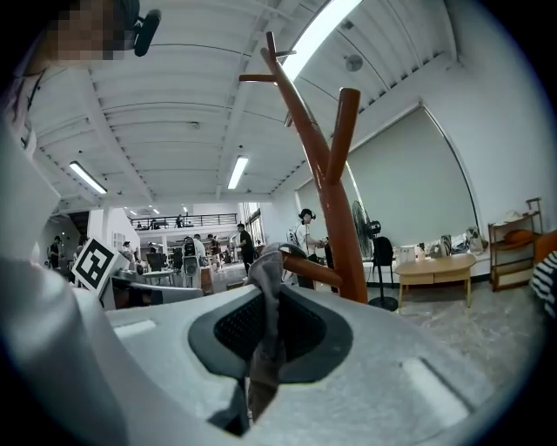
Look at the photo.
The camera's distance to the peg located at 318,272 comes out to 0.13 metres.
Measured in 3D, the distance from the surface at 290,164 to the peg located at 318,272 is 3.25 metres.
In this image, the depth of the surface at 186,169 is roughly 2.39 metres.
